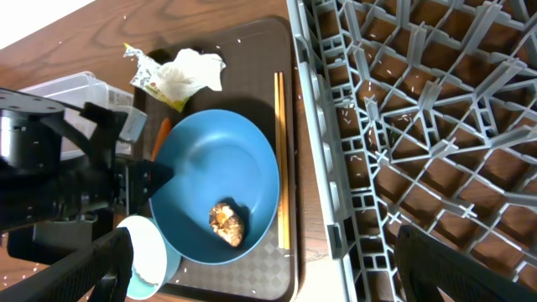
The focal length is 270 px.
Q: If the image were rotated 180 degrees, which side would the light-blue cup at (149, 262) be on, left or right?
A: right
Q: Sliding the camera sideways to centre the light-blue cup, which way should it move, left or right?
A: left
